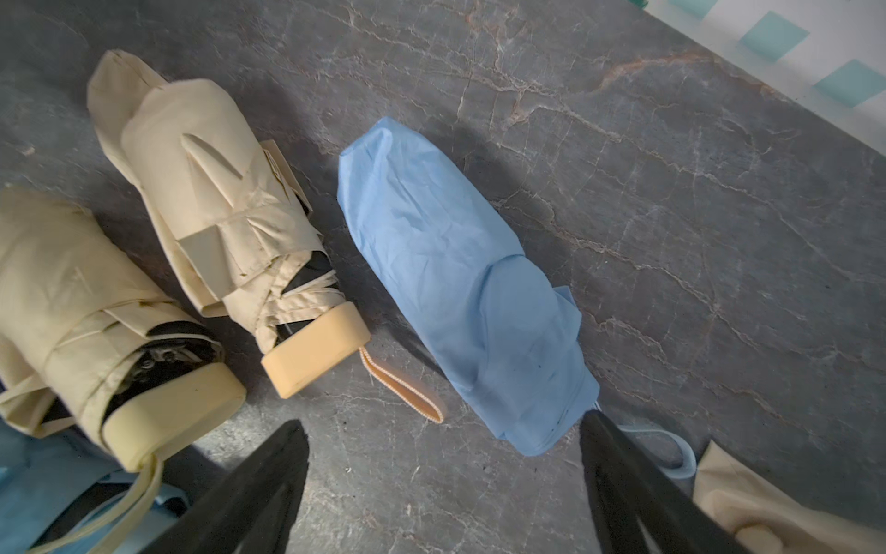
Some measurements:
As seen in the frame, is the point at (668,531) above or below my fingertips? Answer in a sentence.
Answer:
In the frame, the point at (668,531) is below the fingertips.
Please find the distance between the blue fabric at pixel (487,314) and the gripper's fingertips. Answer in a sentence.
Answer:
Distance from the claw tips to the blue fabric at pixel (487,314) is estimated at 6.6 cm.
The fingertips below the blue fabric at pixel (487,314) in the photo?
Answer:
Yes.
